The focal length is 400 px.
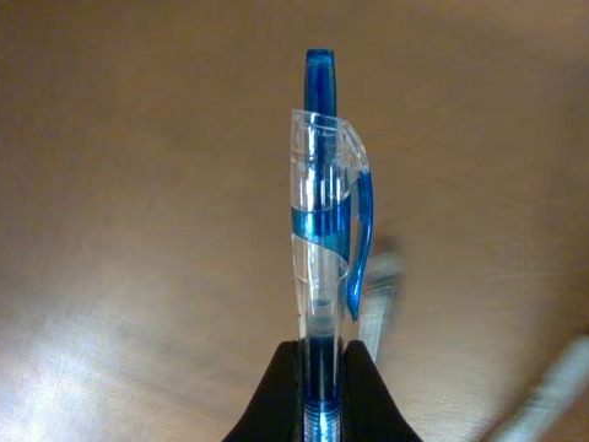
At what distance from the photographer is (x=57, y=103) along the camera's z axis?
0.24m

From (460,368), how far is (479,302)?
42 millimetres

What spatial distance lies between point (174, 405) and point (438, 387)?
0.534 ft

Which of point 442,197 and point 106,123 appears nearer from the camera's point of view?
point 442,197

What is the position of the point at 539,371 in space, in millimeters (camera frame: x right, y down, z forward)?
(144, 88, 220)

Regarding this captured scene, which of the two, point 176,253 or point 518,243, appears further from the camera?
point 176,253

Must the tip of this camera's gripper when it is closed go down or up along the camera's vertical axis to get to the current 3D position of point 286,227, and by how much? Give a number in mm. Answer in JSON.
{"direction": "up", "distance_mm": 30}

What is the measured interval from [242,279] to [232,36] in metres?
0.14

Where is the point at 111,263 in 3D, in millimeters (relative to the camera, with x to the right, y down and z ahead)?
(-109, 25, 249)

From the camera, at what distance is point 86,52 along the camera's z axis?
235mm

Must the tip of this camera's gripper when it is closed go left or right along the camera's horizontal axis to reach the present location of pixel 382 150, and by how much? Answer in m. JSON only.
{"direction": "right", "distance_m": 0.041}

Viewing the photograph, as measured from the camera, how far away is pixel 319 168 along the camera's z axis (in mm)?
73

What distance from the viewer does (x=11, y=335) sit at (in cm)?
26.4

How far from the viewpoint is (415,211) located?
220mm

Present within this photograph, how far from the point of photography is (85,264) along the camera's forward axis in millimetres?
251

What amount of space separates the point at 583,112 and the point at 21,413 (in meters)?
0.38

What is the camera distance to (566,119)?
20.3 centimetres

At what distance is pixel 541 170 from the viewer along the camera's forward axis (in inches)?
8.17

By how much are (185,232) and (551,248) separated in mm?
210

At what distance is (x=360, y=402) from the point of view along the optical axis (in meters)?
0.06

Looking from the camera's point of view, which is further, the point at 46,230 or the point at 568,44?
the point at 46,230

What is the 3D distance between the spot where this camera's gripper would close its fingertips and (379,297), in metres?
0.14

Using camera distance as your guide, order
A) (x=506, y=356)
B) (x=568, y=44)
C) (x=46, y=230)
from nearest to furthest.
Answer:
(x=568, y=44)
(x=506, y=356)
(x=46, y=230)

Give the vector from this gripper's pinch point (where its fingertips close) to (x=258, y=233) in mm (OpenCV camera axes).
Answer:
(-28, -26, 139)

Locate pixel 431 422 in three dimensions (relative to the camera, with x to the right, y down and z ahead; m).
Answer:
(0.083, 0.122, 0.233)

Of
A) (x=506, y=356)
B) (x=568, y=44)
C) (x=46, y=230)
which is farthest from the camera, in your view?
(x=46, y=230)

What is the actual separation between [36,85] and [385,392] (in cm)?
26.3
